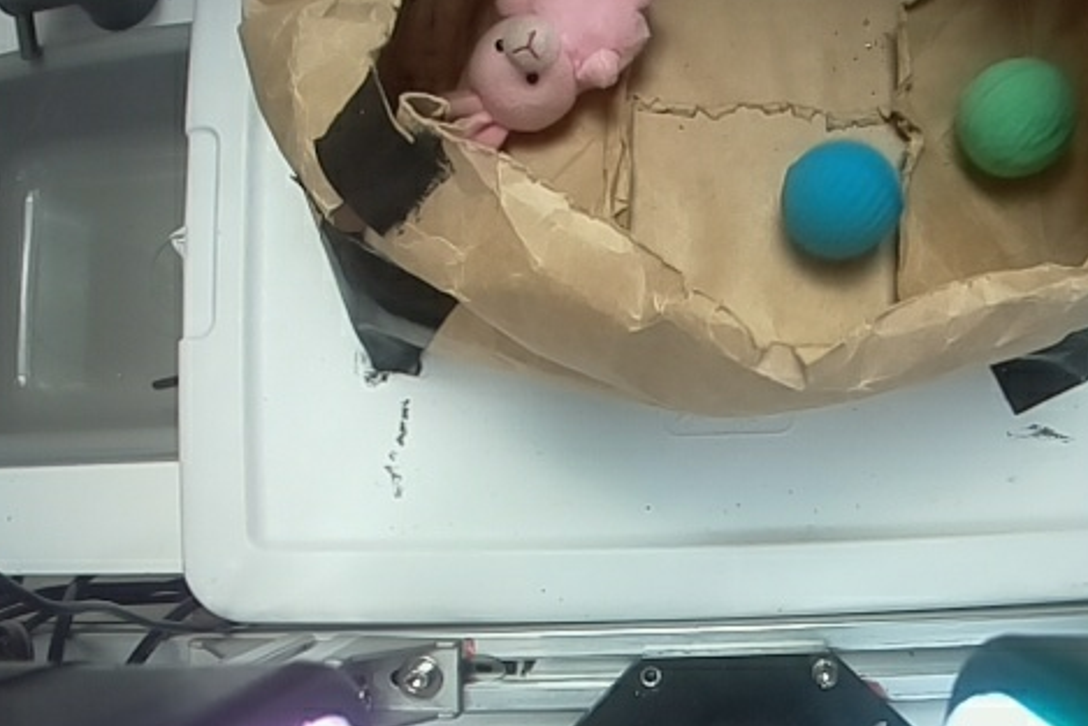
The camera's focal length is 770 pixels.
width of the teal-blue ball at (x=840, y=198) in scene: 0.041 metres
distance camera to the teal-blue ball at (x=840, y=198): 0.264 metres
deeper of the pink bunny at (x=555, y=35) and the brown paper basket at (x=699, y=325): the pink bunny
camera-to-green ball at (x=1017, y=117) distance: 0.256 metres
